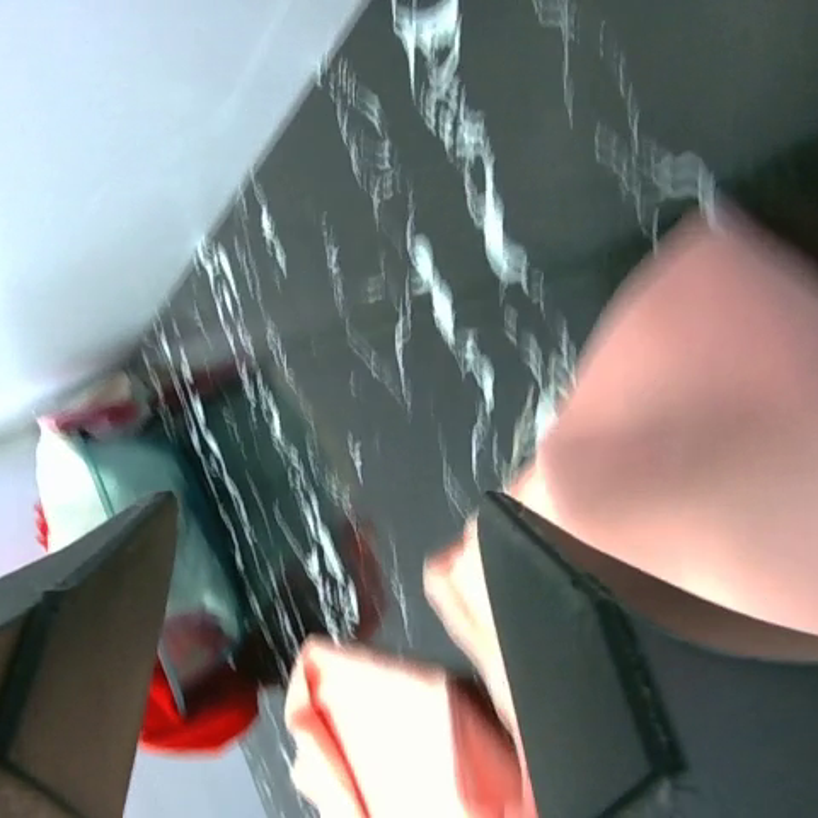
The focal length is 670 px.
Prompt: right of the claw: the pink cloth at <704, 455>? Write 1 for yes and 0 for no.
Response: 1

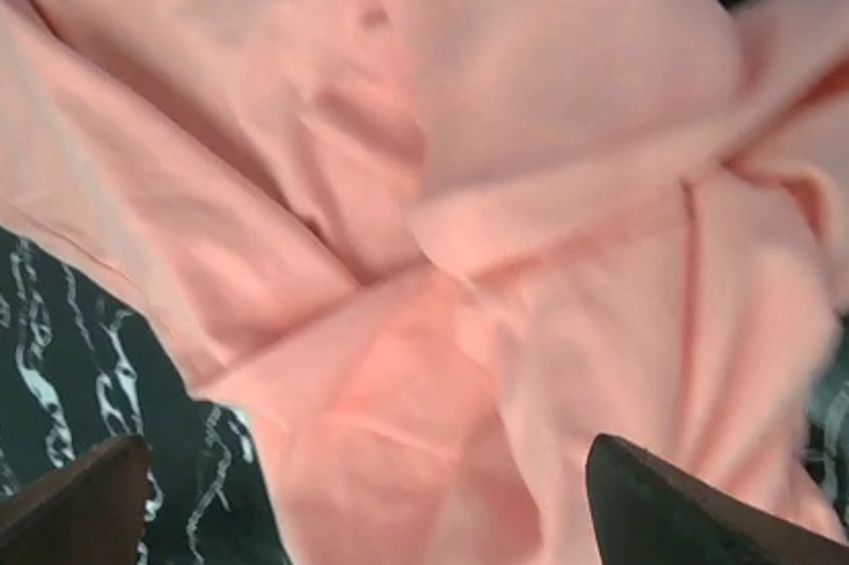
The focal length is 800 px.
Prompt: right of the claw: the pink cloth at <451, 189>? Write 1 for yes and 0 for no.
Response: 1

